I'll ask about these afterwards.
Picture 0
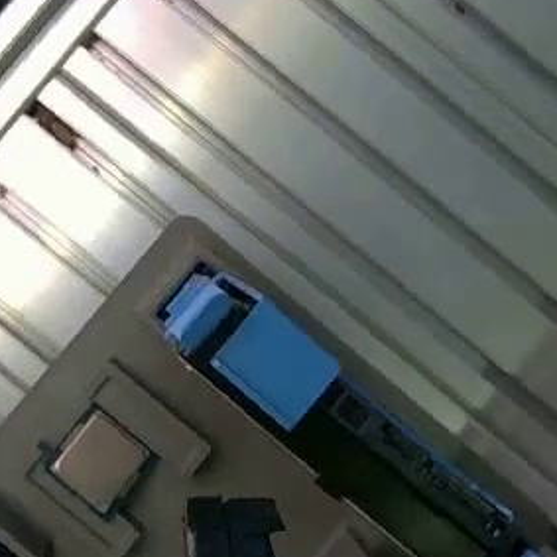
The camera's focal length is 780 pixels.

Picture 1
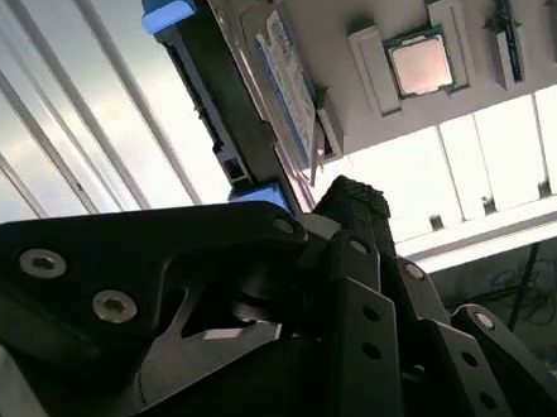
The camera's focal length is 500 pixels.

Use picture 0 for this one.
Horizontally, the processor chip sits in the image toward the left.
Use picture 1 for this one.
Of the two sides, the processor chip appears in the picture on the right.
